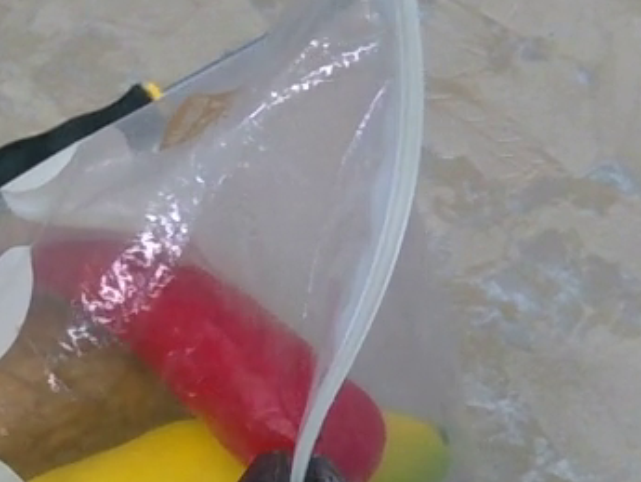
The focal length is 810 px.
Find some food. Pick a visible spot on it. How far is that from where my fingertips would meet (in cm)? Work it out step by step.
Where the fingertips would meet: at (295, 470), depth ≈ 14.6 cm
Food: at (65, 399), depth ≈ 16.9 cm
Ahead = object depth - fingertip depth = 16.9 - 14.6 = 2.3 cm
Right of the fingertips ≈ -4.8 cm
Down from the fingertips ≈ -0.9 cm
Distance = sqrt(ahead^2 + right^2 + down^2) = sqrt(2.3^2 + (-4.8)^2 + (-0.9)^2) = 5.4 cm
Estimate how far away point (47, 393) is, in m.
0.17
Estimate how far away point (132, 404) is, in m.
0.17
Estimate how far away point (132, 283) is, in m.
0.18
